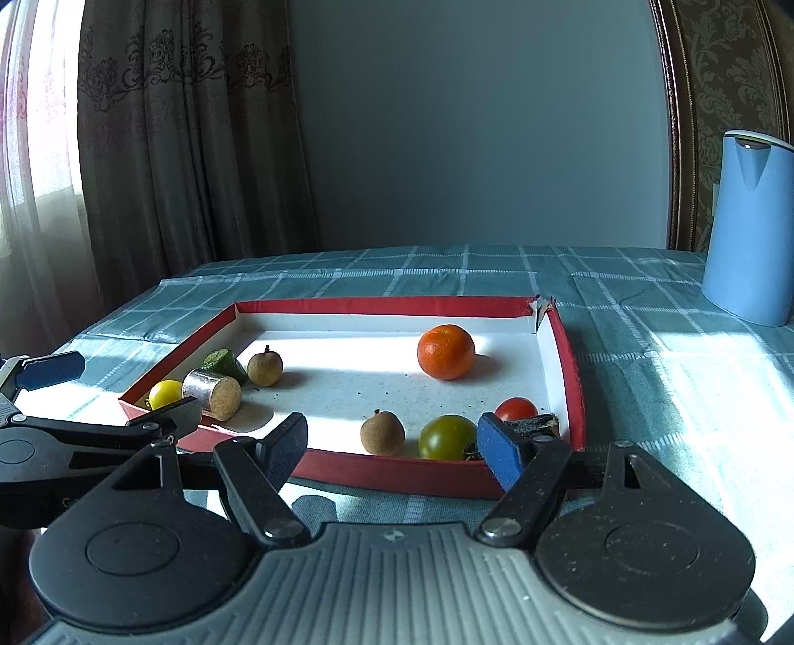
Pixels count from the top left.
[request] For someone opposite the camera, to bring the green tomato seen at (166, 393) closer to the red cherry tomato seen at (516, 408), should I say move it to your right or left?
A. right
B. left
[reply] B. left
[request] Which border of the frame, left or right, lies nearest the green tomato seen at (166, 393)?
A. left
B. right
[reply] A. left
